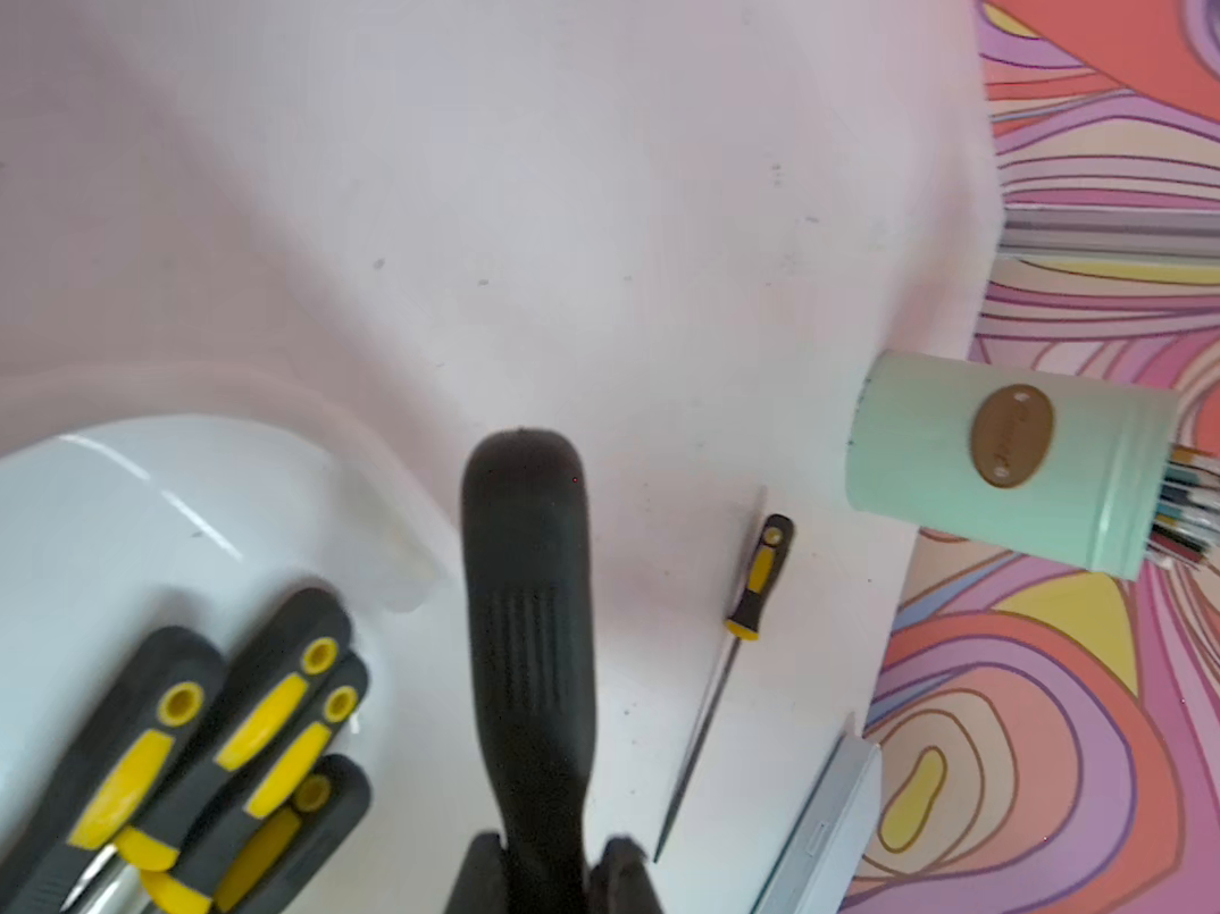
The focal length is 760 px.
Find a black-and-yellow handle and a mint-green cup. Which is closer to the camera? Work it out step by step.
Black-and-yellow handle: pixel (166, 690), depth ~ 14.6 cm
Mint-green cup: pixel (1075, 514), depth ~ 41.5 cm
Depths: 14.6 < 41.5
Closer to the camera: black-and-yellow handle
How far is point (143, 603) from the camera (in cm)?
15.5
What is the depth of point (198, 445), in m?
0.16
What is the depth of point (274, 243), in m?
0.16
